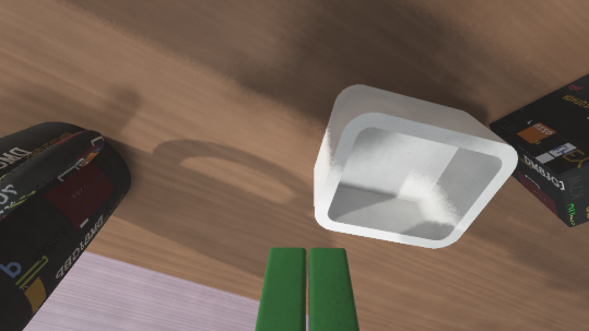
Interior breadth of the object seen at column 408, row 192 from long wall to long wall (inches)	2.3
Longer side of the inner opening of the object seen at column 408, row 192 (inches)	2.8
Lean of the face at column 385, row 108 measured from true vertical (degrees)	1
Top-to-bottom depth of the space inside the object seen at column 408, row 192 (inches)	1.3
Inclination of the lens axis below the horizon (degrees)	57
